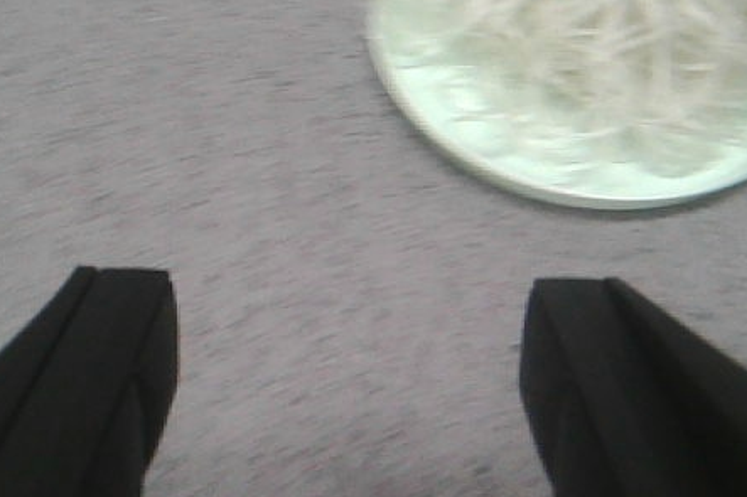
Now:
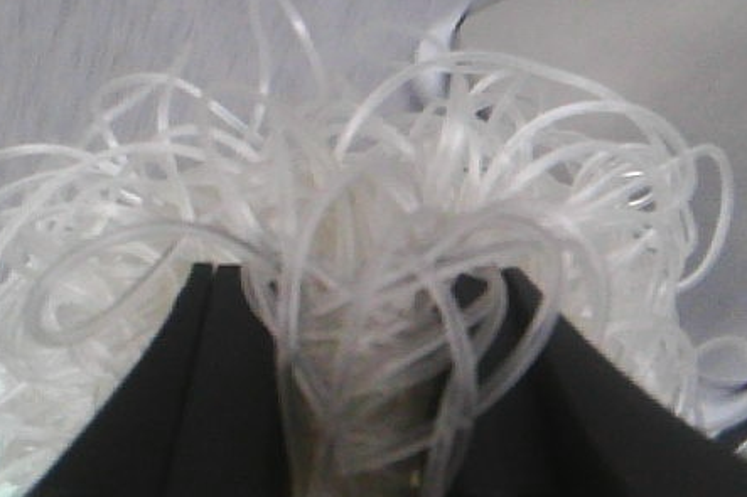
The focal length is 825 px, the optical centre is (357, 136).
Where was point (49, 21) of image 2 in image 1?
out of view
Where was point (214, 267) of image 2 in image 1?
on the gripper
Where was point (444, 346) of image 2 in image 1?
moved
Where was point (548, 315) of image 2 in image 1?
on the gripper
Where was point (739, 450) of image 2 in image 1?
out of view
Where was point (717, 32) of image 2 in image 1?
out of view
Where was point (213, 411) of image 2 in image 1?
on the gripper
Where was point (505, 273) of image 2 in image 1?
on the gripper
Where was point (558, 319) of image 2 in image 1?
on the gripper
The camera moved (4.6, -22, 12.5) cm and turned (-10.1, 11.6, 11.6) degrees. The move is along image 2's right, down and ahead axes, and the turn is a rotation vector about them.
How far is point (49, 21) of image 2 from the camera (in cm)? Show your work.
Match in image 1: out of view, so can't triangulate
Estimated depth: about 31.6 cm
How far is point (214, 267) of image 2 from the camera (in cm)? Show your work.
Match in image 1: it moves with the camera, so can't triangulate
Estimated depth: about 11.6 cm
